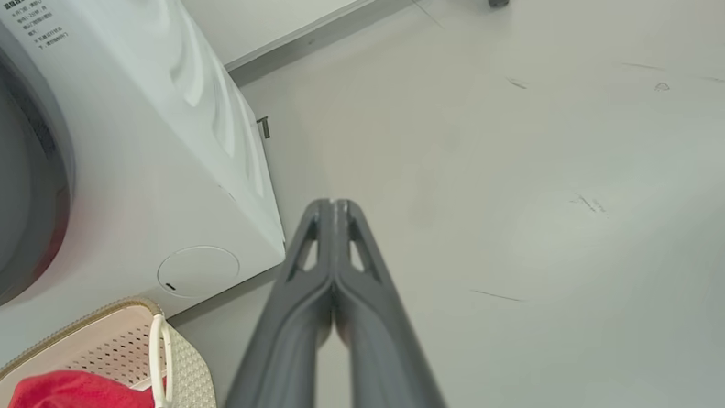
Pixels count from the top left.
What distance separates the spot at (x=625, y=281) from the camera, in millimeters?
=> 504
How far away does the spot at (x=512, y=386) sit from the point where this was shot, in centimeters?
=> 47.5
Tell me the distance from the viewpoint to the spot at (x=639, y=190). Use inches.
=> 21.6
